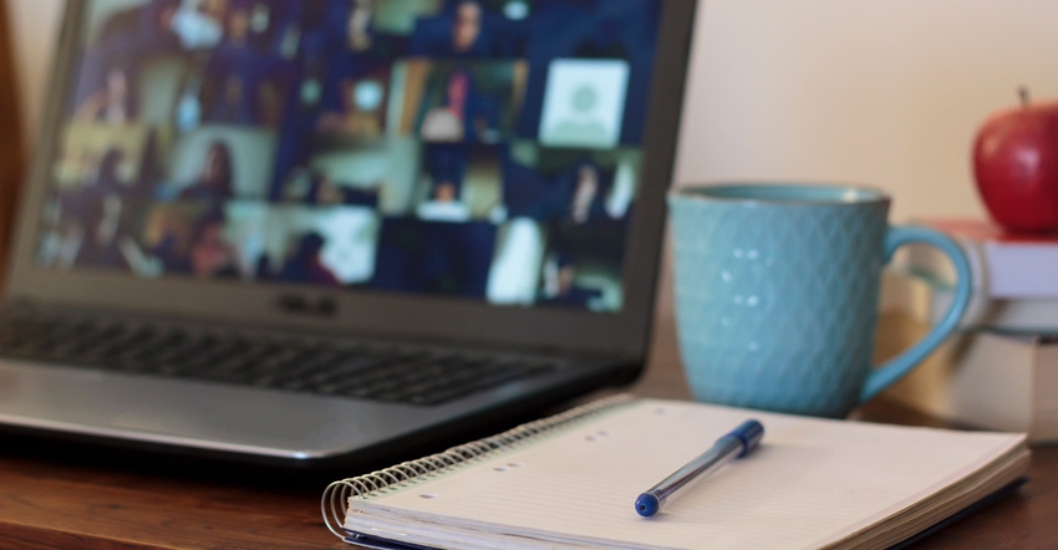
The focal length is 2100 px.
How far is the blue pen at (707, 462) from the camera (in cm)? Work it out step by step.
Edge pixels: (635, 511), (764, 426)
Actual size across the view ≈ 6.6 cm
Apparent size = sqrt((764 - 635)^2 + (511 - 426)^2) = 154 px
Distance = focal length * actual size / apparent size = 2100 * 6.6 / 154 = 90.0 cm
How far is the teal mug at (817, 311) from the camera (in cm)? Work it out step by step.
Edge pixels: (673, 296), (971, 296)
Actual size across the view ≈ 14.5 cm
Apparent size = 971 - 673 = 298 px
Distance = focal length * actual size / apparent size = 2100 * 14.5 / 298 = 102.2 cm
